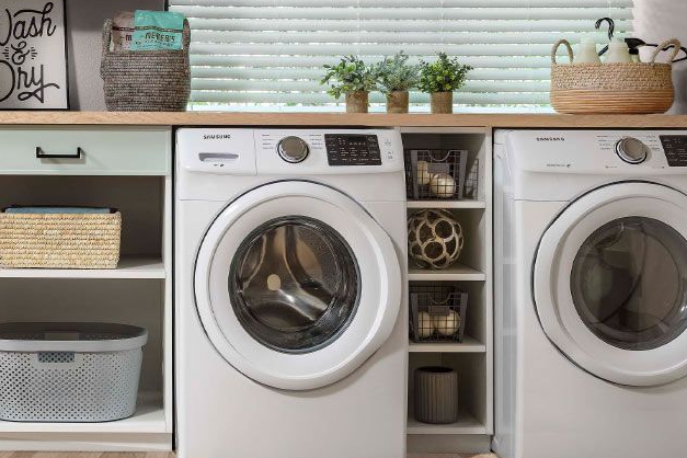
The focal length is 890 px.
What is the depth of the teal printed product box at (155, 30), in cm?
257.8
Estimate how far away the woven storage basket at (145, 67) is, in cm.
255.5
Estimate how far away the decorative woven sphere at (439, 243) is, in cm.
254.3
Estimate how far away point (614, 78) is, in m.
2.477
